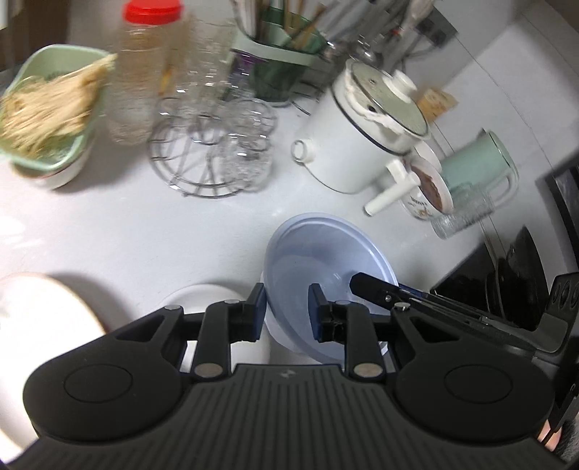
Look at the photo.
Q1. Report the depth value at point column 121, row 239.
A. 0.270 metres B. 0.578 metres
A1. A

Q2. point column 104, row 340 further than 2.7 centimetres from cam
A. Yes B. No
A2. A

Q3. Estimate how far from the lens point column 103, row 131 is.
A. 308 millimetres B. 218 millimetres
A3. A

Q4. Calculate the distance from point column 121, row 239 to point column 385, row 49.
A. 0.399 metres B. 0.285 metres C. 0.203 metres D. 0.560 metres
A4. D

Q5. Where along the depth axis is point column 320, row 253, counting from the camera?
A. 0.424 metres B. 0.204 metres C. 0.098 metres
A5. B

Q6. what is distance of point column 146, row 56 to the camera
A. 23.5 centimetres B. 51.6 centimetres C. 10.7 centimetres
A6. A

